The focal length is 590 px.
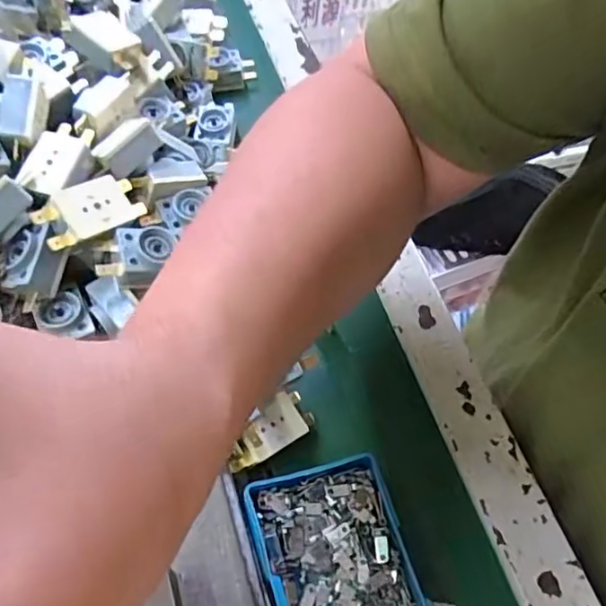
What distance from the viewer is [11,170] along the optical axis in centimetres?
32.1

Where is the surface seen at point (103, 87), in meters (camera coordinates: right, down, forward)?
(-0.122, -0.131, 0.366)

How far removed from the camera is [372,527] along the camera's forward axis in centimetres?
29.3

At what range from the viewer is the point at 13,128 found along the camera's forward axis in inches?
12.70

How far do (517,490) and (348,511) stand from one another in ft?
0.327

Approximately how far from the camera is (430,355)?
365 millimetres

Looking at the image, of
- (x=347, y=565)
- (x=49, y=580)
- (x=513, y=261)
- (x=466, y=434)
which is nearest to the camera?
(x=49, y=580)

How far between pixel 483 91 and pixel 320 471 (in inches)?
7.58

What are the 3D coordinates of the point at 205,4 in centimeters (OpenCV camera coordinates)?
(-8.0, -24.4, 49.6)

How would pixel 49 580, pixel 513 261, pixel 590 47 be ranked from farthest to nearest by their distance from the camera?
pixel 513 261 → pixel 590 47 → pixel 49 580

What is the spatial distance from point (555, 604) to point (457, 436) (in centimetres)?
9.7

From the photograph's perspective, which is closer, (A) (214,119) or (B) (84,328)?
(B) (84,328)

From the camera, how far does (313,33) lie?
1010 millimetres

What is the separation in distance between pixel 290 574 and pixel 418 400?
13.0 cm

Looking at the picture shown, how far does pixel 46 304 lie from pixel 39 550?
26.0 cm

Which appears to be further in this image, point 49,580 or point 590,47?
point 590,47

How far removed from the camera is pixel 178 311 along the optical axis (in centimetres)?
14.2

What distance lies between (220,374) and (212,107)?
363 millimetres

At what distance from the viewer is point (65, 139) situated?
0.329 meters

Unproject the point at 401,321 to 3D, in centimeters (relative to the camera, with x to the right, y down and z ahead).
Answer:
(6.4, 1.3, 38.0)

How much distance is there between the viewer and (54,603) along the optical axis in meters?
0.066

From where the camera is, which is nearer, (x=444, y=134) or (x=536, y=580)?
(x=444, y=134)

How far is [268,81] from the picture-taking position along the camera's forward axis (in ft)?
1.623
